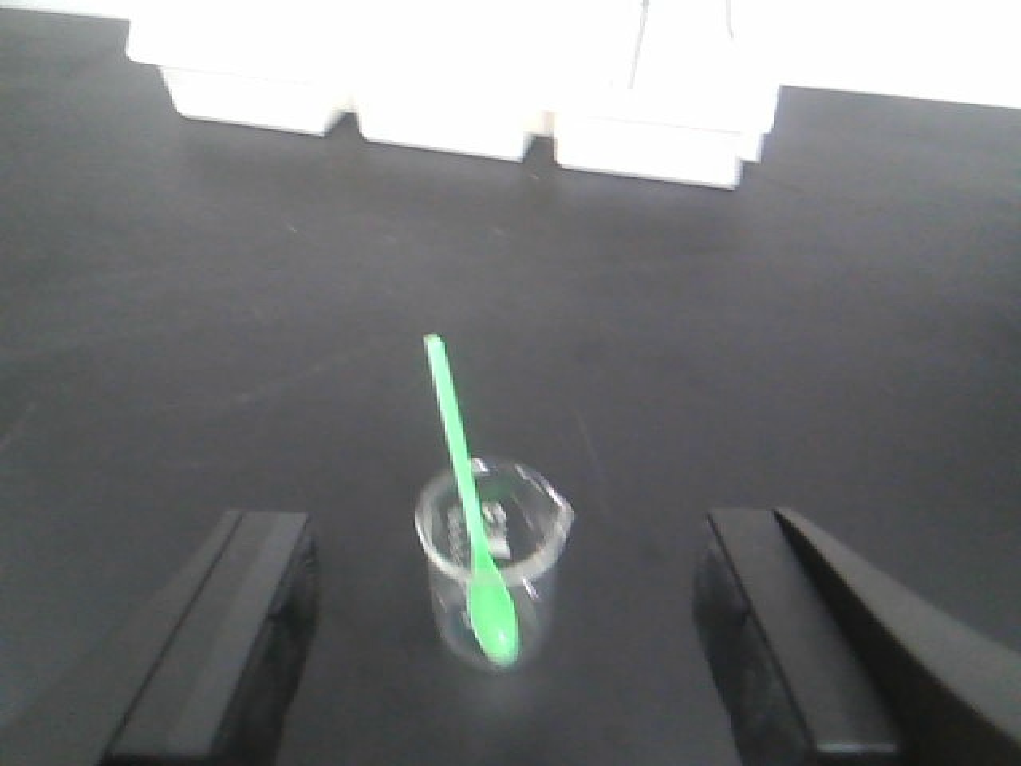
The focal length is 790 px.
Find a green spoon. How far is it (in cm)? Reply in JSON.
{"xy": [490, 605], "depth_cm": 25.5}
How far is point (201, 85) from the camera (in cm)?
61.3
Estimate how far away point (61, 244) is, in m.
0.497
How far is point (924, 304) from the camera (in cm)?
45.5
